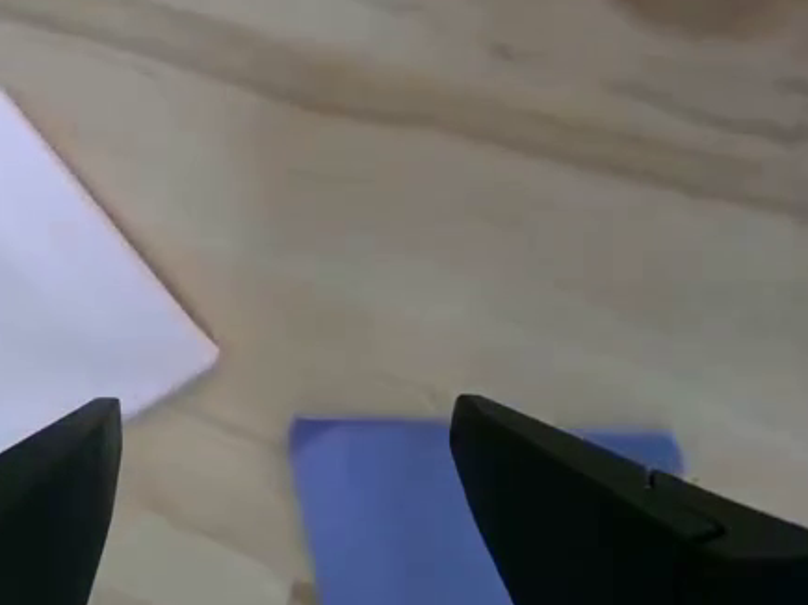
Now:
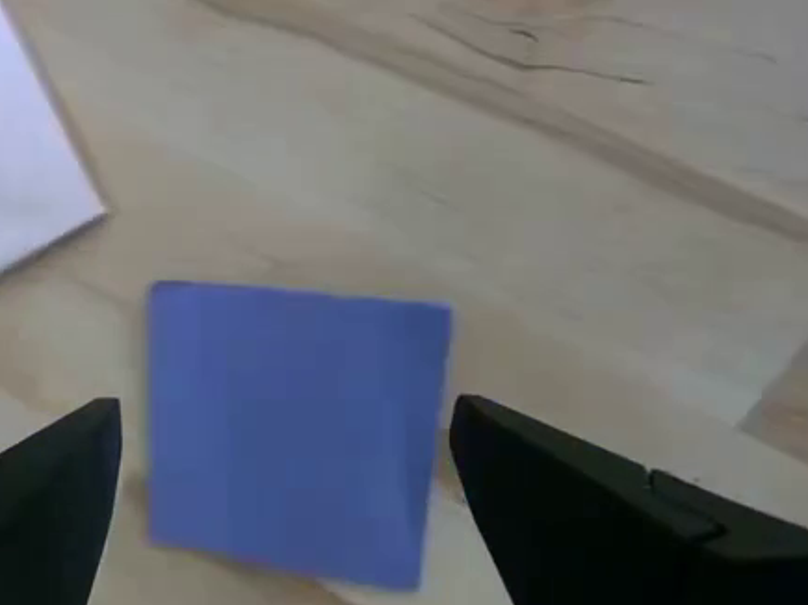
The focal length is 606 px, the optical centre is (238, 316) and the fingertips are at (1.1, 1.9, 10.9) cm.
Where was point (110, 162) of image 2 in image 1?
[211, 298]
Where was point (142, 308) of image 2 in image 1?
[285, 446]
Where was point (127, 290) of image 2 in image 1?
[263, 424]
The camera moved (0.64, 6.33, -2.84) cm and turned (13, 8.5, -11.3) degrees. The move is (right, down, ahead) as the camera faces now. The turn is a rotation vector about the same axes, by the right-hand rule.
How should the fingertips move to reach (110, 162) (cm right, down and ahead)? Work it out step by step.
In image 1: (211, 298)
Lens distortion: small
With the camera's turn undone = (211, 298) rotated by (-13, -8.5, 11.3) degrees = (109, 423)
Disparity in y = 423 − 162 = 261 px
Pixels from centre = 423 − 316 = 107 px
Depth = (focal length × move down − pixels from centre × move ahead) / disparity = (606 × 6.33 − 107 × (-2.84)) / 261 = (3835.98 − (-303.88)) / 261 = 4139.86 / 261 = 15.9 cm
Right of the camera = (x − centre x) × depth / focal length = (110 − 238) × 15.9 / 606 = -3.4 cm
Down from the camera = (y − centre y) × depth / focal length = (162 − 316) × 15.9 / 606 = -4.0 cm
From the fingertips = (right, down, depth) − fingertips = (-3.4, -4.0, 15.9) − (1.1, 1.9, 10.9) = (-4.5, -5.9, 5.0) cm
Would the fingertips close on that exact spot? no
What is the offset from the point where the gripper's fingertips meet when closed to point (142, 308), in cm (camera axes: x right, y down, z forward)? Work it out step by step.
In image 1: (285, 446)
Lens distortion: small
With the camera's turn undone = (285, 446) rotated by (-13, -8.5, 11.3) degrees = (152, 598)
Disparity in y = 598 − 308 = 290 px
Pixels from centre = 598 − 316 = 282 px
Depth = (focal length × move down − pixels from centre × move ahead) / disparity = (606 × 6.33 − 282 × (-2.84)) / 290 = (3835.98 − (-800.88)) / 290 = 4636.86 / 290 = 16.0 cm
Right of the camera = (x − centre x) × depth / focal length = (142 − 238) × 16.0 / 606 = -2.5 cm
Down from the camera = (y − centre y) × depth / focal length = (308 − 316) × 16.0 / 606 = -0.2 cm
From the fingertips = (right, down, depth) − fingertips = (-2.5, -0.2, 16.0) − (1.1, 1.9, 10.9) = (-3.6, -2.1, 5.1) cm
Would the fingertips close on that exact spot? no
